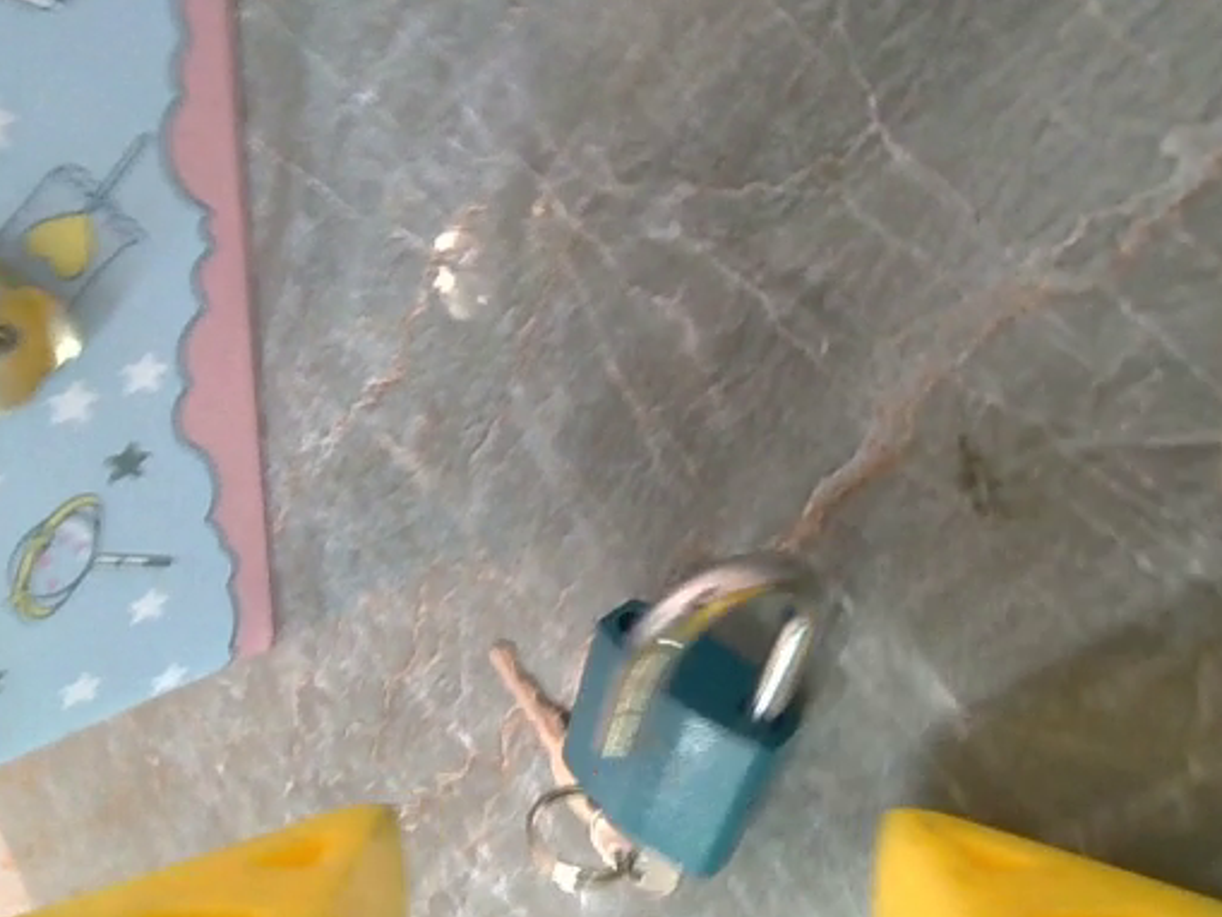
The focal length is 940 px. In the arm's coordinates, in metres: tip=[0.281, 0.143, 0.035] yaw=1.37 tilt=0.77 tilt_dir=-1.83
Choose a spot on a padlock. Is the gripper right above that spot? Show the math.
Padlock: at (692, 735)
Spot straight below the gripper: (722, 792)
Gap right in the picture ≈ -0.003 m
Gap up in the picture ≈ 0.006 m
Picture right, in the arm's axes = (cos(yaw), sin(yaw)) = (cos(1.37), sin(1.37)) = (0.199, 0.980)
Picture up, in the arm's axes = (-sin(yaw), cos(yaw)) = (-0.980, 0.199)
Move = gap right × picture right + gap up × picture up = -0.003 × (0.199, 0.980) + 0.006 × (-0.980, 0.199) = (-0.006, -0.002) m
Goal = tip + move = (0.281, 0.143) + (-0.006, -0.002) = (0.275, 0.141) m
Length of the move = √((-0.006)² + (-0.002)²) = 0.006 m
Lined up (within 0.02 m)? 0.006 < 0.02, so yes
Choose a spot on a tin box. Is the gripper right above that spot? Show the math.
Tin box: at (104, 471)
Spot straight below the gripper: (722, 792)
Gap right in the picture ≈ -0.109 m
Gap up in the picture ≈ 0.014 m
Picture right, in the arm's axes = (cos(yaw), sin(yaw)) = (cos(1.37), sin(1.37)) = (0.199, 0.980)
Picture up, in the arm's axes = (-sin(yaw), cos(yaw)) = (-0.980, 0.199)
Move = gap right × picture right + gap up × picture up = -0.109 × (0.199, 0.980) + 0.014 × (-0.980, 0.199) = (-0.035, -0.104) m
Goal = tip + move = (0.281, 0.143) + (-0.035, -0.104) = (0.246, 0.039) m
Length of the move = √((-0.035)² + (-0.104)²) = 0.110 m
Lined up (within 0.02 m)? 0.110 ≥ 0.02, so no
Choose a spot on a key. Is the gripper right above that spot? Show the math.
Key: at (514, 680)
Spot straight below the gripper: (722, 792)
Gap right in the picture ≈ -0.045 m
Gap up in the picture ≈ -0.010 m (as if seen from straight overhead; perspective puts the point's pixel above the landing spot)
Picture right, in the arm's axes = (cos(yaw), sin(yaw)) = (cos(1.37), sin(1.37)) = (0.199, 0.980)
Picture up, in the arm's axes = (-sin(yaw), cos(yaw)) = (-0.980, 0.199)
Move = gap right × picture right + gap up × picture up = -0.045 × (0.199, 0.980) + (-0.010) × (-0.980, 0.199) = (0.001, -0.046) m
Goal = tip + move = (0.281, 0.143) + (0.001, -0.046) = (0.282, 0.097) m
Length of the move = √(0.001² + (-0.046)²) = 0.046 m
Lined up (within 0.02 m)? 0.046 ≥ 0.02, so no
